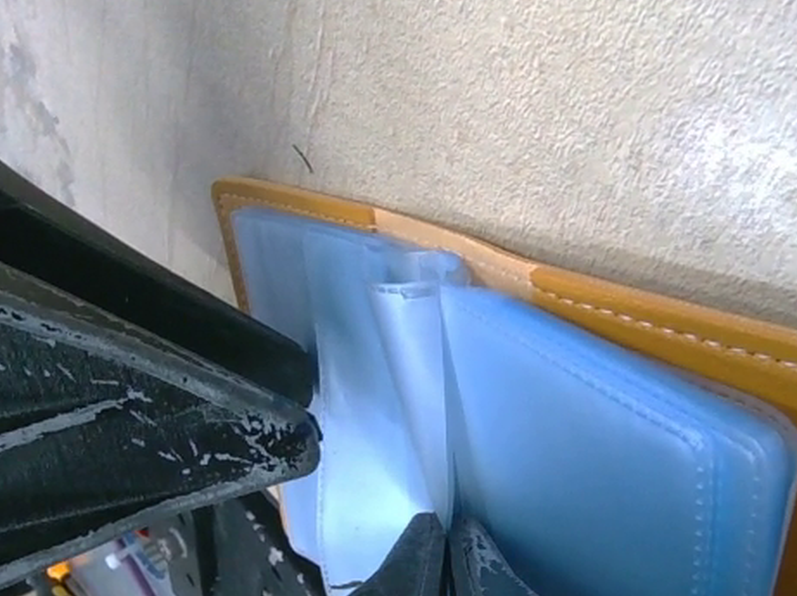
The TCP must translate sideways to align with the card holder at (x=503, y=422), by 0.8 cm right.
